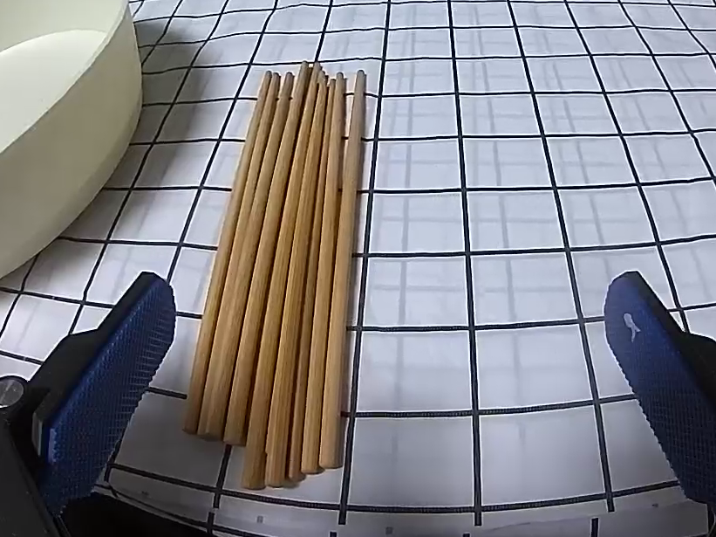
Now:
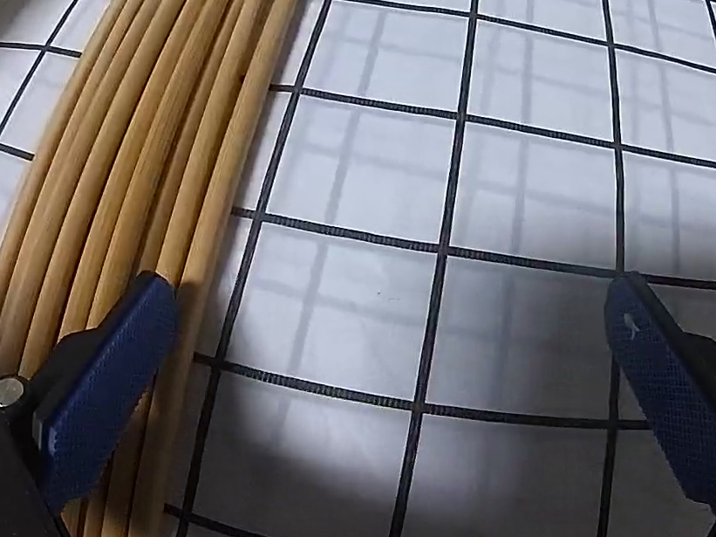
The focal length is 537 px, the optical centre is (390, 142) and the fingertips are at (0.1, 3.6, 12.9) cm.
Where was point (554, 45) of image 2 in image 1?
[510, 145]
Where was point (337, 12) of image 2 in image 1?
[382, 148]
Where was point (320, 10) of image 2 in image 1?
[372, 148]
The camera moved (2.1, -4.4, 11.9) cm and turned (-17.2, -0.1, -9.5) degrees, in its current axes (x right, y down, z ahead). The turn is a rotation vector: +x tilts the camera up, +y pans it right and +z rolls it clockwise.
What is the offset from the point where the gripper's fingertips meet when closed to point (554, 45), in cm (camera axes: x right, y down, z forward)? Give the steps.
Same point in image 1: (510, 145)
Lens distortion: too large to triangulate
Estimated depth: about 16.6 cm
Right of the camera: about 5.3 cm
Down from the camera: about -3.1 cm
From the fingertips = (right, down, depth) - fingertips = (5.3, -3.1, 16.6) - (0.1, 3.6, 12.9) = (5.2, -6.7, 3.7) cm
Between the fingers? no
